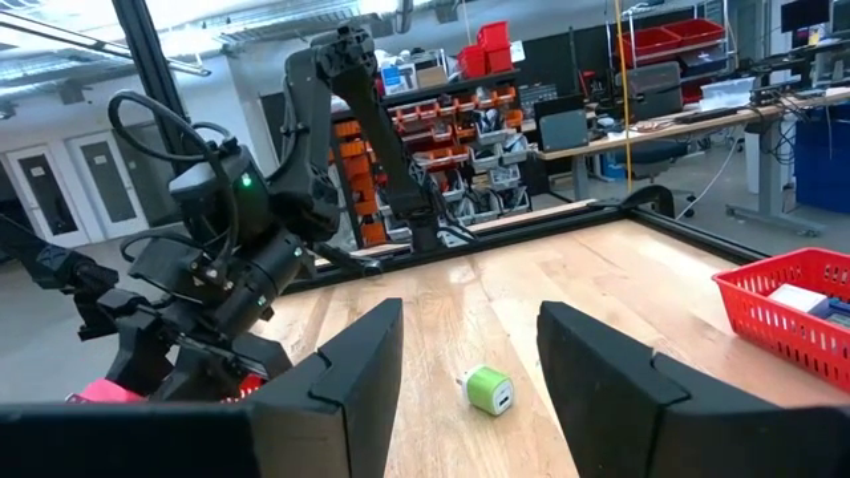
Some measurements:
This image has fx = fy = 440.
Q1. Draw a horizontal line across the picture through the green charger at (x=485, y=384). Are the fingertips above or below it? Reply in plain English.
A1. In the picture, the fingertips are above the green charger at (x=485, y=384).

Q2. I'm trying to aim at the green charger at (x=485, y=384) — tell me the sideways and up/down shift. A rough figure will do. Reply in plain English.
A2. Move 1 inch right and 7 inches down to align with the green charger at (x=485, y=384).

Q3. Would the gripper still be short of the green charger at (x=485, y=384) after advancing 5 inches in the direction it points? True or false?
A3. true

